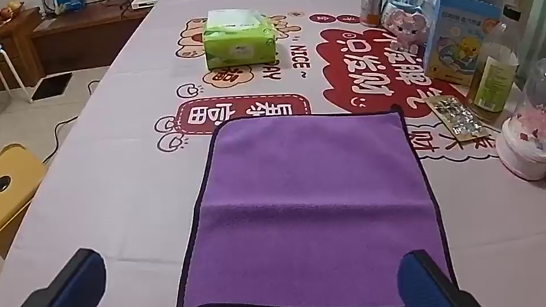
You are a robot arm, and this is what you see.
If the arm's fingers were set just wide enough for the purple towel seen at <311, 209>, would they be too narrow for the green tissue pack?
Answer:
no
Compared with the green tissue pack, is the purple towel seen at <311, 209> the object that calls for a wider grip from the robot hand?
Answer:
yes
